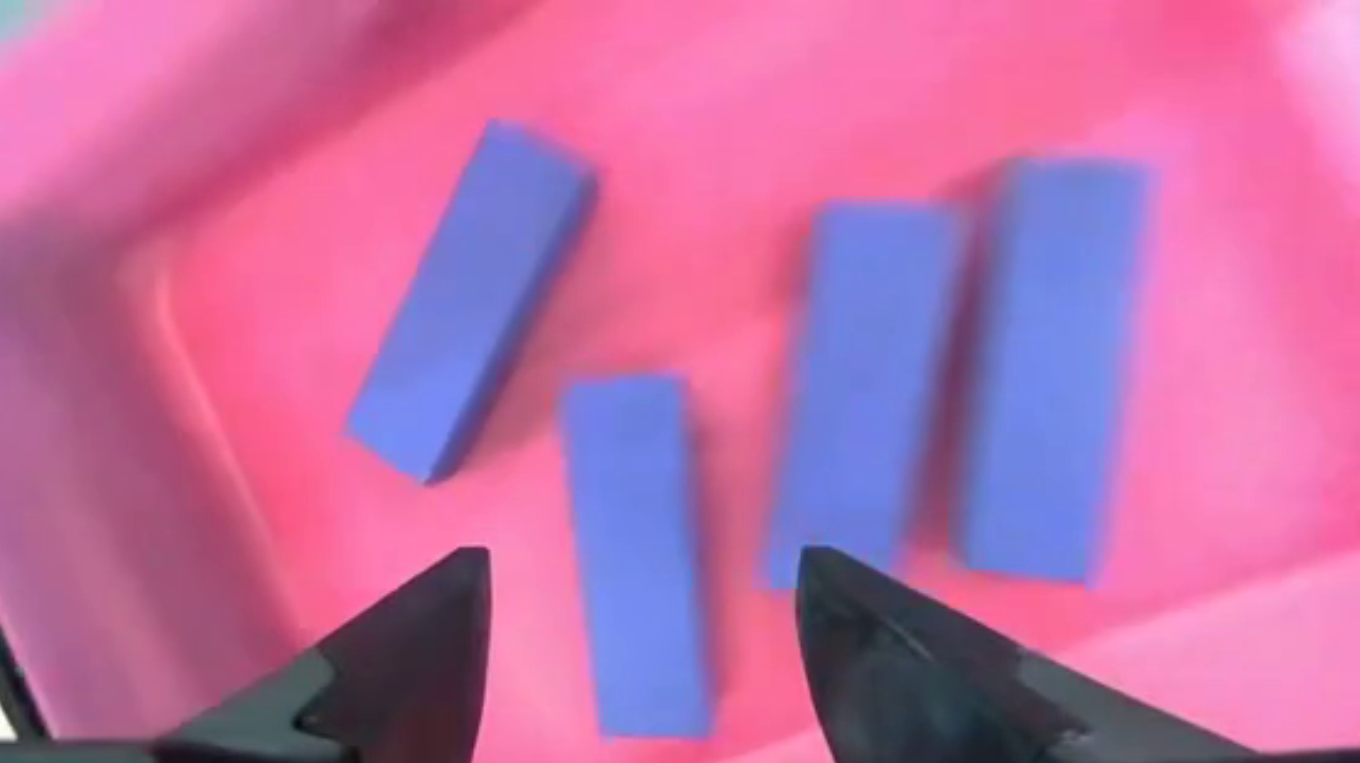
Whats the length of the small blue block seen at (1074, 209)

A ruler laid along the small blue block seen at (1074, 209) would read about 7.4 centimetres.

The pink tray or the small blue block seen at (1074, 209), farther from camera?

From the camera's viewpoint, the farther of the pink tray and the small blue block seen at (1074, 209) is the pink tray.

